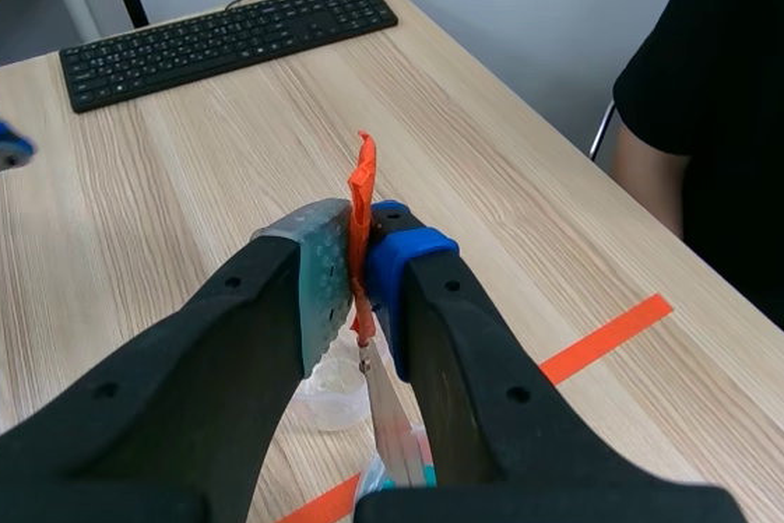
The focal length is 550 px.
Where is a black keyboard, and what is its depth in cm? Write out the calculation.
Position in the image: (119, 69)
Edge pixels: (65, 83), (384, 1)
Apparent size = sqrt((384 - 65)^2 + (83 - 1)^2) = 329 px
Real size ≈ 42.0 cm
Depth = focal length * real size / apparent size = 550 * 42.0 / 329 = 70.2 cm
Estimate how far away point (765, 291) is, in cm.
55.7
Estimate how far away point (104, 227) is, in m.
0.53
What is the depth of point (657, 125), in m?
0.58
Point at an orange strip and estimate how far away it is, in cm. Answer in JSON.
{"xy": [330, 506], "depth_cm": 37.7}
